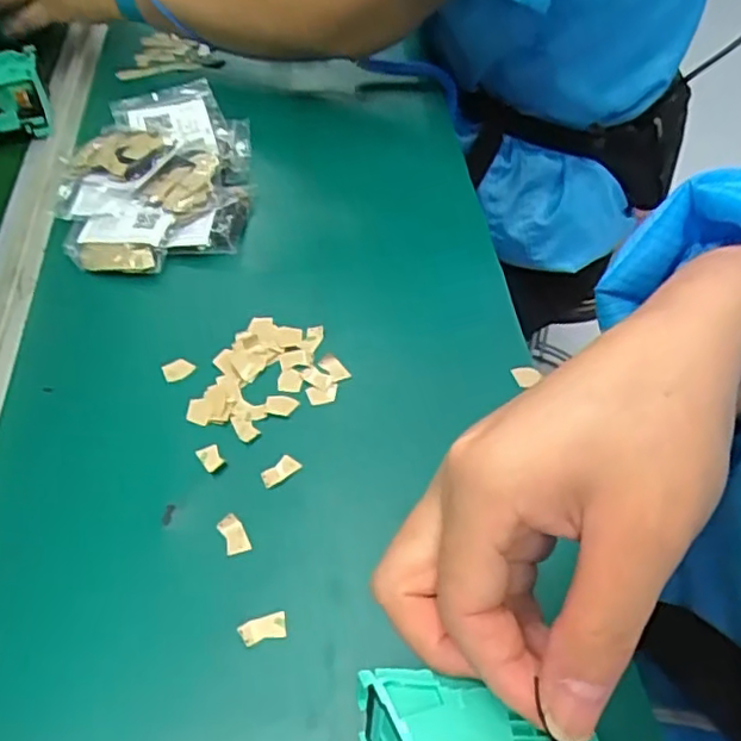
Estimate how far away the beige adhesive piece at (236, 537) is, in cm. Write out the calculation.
Endpoints: (226, 515), (241, 554)
Physical span ≈ 2.0 cm
Span in the image = √((241 − 226)² + (554 − 515)²) = 42 px
Focal length ≈ 710 px
Distance from the camera = focal length × physical span / span in the image = 710 × 2.0 / 42 = 33.8 cm
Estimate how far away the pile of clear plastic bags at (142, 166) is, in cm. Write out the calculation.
Endpoints: (157, 90), (155, 273)
Physical span ≈ 13.3 cm
Span in the image = √((157 − 155)² + (273 − 90)²) = 183 px
Distance from the camera = focal length × physical span / span in the image = 710 × 13.3 / 183 = 51.6 cm
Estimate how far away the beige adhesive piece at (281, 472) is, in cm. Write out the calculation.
Endpoints: (264, 486), (298, 461)
Physical span ≈ 2.2 cm
Span in the image = √((298 − 264)² + (486 − 461)²) = 42 px
Distance from the camera = focal length × physical span / span in the image = 710 × 2.2 / 42 = 37.2 cm
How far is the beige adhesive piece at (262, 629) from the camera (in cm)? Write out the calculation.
Endpoints: (238, 634), (286, 622)
Physical span ≈ 2.2 cm
Span in the image = √((286 − 238)² + (634 − 622)²) = 49 px
Distance from the camera = focal length × physical span / span in the image = 710 × 2.2 / 49 = 31.9 cm
